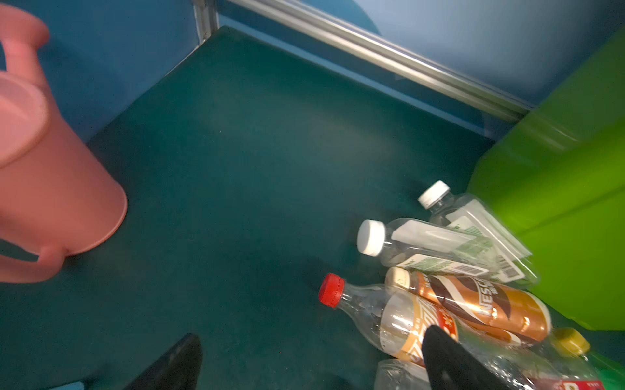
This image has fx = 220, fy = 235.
1. Taking leftward in the camera view as positive, is the sideways position of the white cap @ (437, 191) minus that of the gripper negative or positive?
negative
2. Imagine arms parked at each side of the frame. Which arm, left or right, would need to stretch less to reach the white-capped bottle @ (411, 244)?
right
3. Does hugging the right side of the frame give more or less clearance from the white cap @ (437, 191) than hugging the left side?
less
4. In the camera image, if the gripper moves a little to the left, is it moving away from or toward the white-capped bottle @ (411, 244)?
away from
